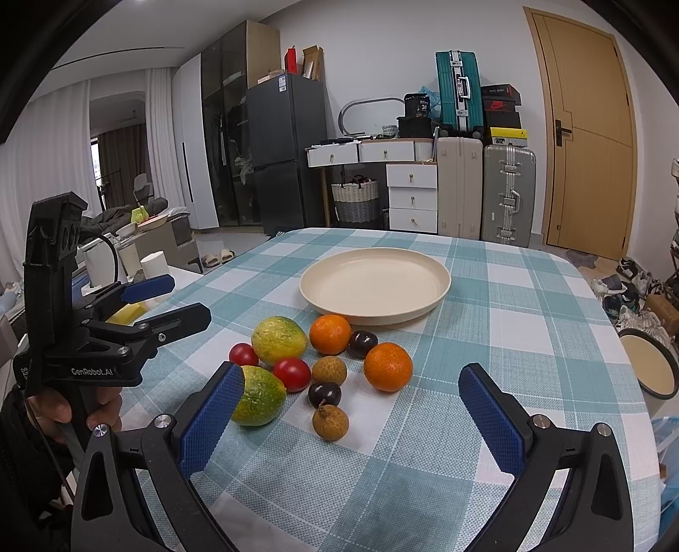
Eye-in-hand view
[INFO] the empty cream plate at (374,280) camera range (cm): 39
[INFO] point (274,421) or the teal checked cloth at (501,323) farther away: teal checked cloth at (501,323)
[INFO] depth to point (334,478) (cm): 15
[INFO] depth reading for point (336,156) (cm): 184
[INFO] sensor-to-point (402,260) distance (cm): 43
